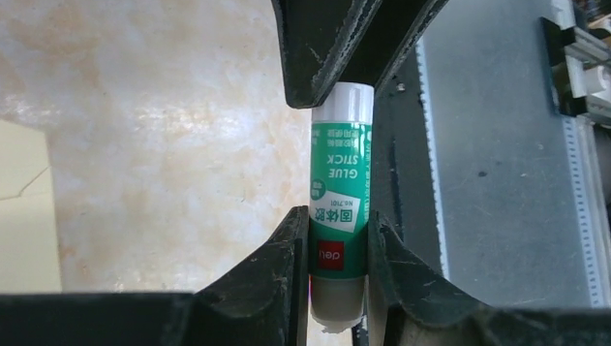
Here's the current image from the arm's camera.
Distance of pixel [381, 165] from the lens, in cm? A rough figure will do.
About 40 centimetres.
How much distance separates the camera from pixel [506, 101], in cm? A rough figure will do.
About 55 centimetres.
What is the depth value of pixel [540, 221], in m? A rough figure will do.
About 0.55 metres.
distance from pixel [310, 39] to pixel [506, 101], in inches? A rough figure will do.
About 20 inches.
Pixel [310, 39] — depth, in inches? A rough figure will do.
About 5 inches.
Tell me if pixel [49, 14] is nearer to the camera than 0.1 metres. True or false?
False.
